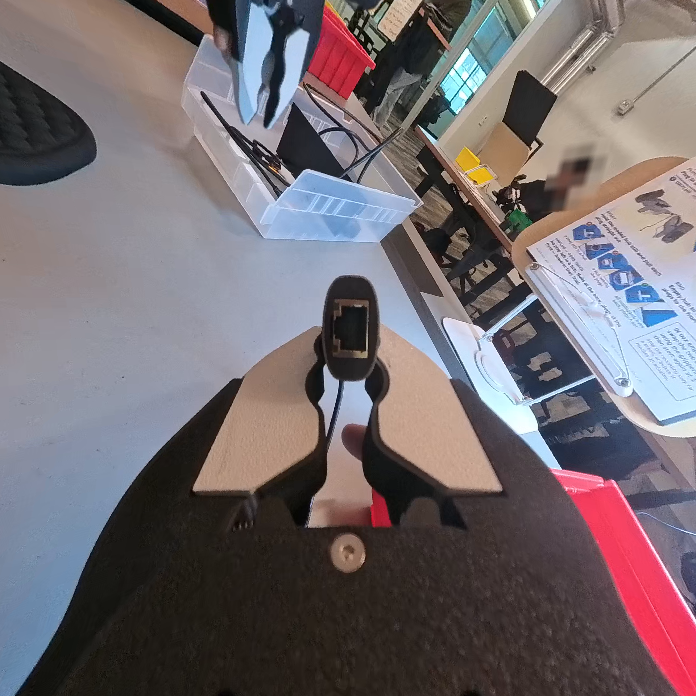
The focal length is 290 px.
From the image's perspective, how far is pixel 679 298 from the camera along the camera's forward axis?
358 mm

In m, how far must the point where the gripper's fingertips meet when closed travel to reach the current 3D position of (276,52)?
0.325

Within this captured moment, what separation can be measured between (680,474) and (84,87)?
1.882 m

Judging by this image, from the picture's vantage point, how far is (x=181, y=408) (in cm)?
20.3

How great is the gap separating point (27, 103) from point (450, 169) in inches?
79.51

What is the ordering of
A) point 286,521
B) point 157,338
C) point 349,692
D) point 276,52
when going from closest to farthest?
point 349,692
point 286,521
point 157,338
point 276,52

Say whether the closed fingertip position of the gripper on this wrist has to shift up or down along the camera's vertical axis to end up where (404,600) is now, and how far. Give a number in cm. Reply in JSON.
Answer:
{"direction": "down", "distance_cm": 4.7}

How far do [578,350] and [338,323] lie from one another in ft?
1.465

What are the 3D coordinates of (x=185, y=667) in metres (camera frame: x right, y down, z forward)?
(-0.021, 0.042, 0.038)

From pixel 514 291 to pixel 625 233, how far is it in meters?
1.354

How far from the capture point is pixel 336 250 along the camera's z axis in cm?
44.6

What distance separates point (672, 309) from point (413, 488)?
0.488 metres

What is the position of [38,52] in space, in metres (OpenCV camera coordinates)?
(-0.319, -0.305, 0.301)

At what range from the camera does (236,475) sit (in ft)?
0.216

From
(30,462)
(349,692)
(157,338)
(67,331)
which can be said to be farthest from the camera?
(157,338)

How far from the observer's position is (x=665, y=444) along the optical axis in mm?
1200

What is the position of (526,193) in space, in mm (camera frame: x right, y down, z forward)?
(1341, -1156, 2189)

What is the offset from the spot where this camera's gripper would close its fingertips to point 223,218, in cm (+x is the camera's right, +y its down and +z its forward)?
(-14.2, -14.0, 18.9)

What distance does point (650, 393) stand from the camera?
1.143ft

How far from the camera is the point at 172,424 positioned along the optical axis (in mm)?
194

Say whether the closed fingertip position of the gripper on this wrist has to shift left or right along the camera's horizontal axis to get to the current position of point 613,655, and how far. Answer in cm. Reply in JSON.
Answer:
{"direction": "right", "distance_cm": 3.8}

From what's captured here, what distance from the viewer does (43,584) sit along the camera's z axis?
0.131 metres

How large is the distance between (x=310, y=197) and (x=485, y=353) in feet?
1.378

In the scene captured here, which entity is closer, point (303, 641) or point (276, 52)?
point (303, 641)

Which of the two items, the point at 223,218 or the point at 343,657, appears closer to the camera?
the point at 343,657

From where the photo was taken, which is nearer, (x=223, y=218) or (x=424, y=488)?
(x=424, y=488)

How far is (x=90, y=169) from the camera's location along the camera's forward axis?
0.864 feet
